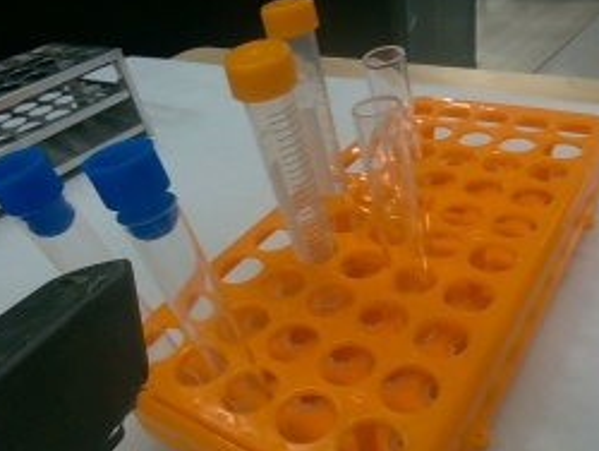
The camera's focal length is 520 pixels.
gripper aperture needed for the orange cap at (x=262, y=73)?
2.0 centimeters
